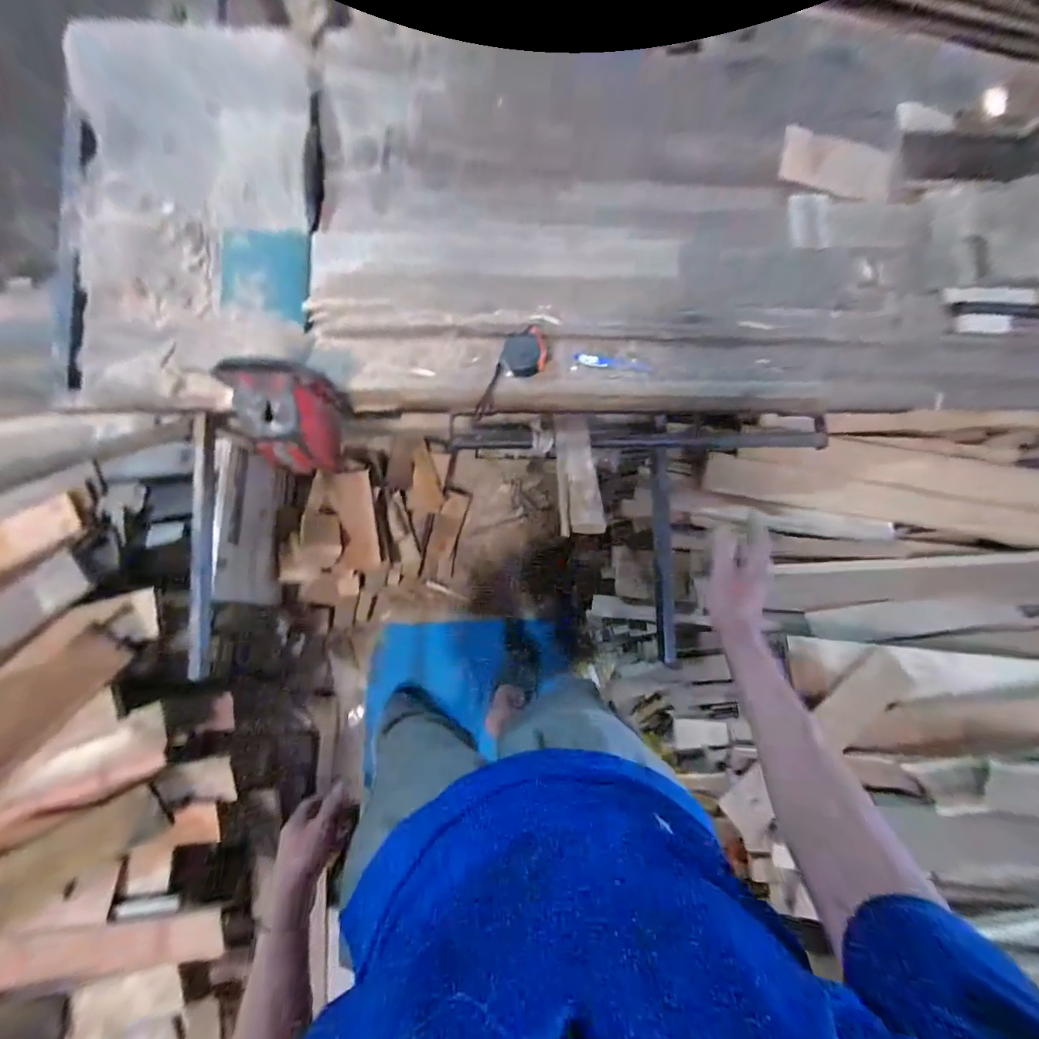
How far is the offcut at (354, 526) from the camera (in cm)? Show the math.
Edges: (348, 470), (364, 573)
Real size ≈ 28.8 cm
Size in the image = √((364 - 348)² + (573 - 470)²) = 104 px
Focal length ≈ 450 px
Depth = focal length × real size / size in the image = 450 × 28.8 / 104 = 124.6 cm
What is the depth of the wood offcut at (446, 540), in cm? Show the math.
Edges: (458, 491), (431, 578)
Real size ≈ 28.1 cm
Size in the image = √((458 - 431)² + (578 - 491)²) = 91 px
Depth = focal length × real size / size in the image = 450 × 28.1 / 91 = 139.0 cm
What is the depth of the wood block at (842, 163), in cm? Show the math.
Edges: (780, 151), (890, 181)
Real size ≈ 21.4 cm
Size in the image = √((890 - 780)² + (181 - 151)²) = 114 px
Depth = focal length × real size / size in the image = 450 × 21.4 / 114 = 84.5 cm
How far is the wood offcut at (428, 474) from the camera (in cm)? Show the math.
Edges: (423, 441), (423, 515)
Real size ≈ 22.1 cm
Size in the image = 515 - 441 = 74 px
Depth = focal length × real size / size in the image = 450 × 22.1 / 74 = 134.4 cm
